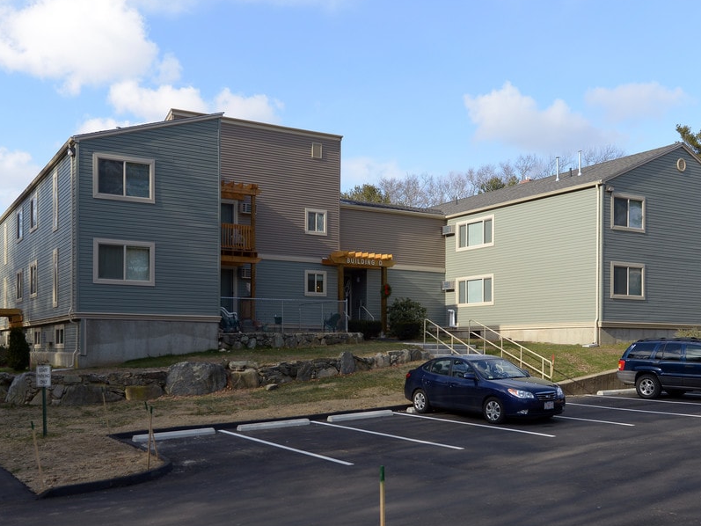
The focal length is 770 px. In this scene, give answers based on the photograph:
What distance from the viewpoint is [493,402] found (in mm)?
16734

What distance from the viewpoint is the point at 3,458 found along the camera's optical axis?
46.1ft

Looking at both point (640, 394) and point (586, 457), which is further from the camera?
point (640, 394)

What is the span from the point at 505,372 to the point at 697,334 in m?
16.4

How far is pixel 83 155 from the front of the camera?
25127mm

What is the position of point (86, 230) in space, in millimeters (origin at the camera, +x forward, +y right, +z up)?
(25157, -8483, 1066)

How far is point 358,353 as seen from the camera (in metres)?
26.1

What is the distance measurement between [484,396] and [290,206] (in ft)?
59.2

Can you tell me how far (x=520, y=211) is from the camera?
34414mm

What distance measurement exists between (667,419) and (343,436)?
7225 mm

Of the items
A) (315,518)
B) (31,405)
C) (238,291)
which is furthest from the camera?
(238,291)

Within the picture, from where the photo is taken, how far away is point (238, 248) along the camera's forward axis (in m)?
30.4

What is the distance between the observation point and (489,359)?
18.1 metres

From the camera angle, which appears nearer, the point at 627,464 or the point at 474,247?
the point at 627,464

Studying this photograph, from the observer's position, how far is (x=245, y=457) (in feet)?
44.1

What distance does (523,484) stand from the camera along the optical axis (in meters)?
10.7

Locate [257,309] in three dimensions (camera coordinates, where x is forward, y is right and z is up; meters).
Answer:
(31.08, -3.72, -1.84)

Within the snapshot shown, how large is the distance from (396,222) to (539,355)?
13.8 m

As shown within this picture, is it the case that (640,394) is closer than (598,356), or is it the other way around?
(640,394)

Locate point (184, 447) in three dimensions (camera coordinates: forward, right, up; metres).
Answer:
(14.64, -3.10, -3.44)

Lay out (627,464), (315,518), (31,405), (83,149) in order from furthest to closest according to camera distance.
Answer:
(83,149)
(31,405)
(627,464)
(315,518)

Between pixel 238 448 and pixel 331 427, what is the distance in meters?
2.77

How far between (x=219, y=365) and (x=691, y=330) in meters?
20.0
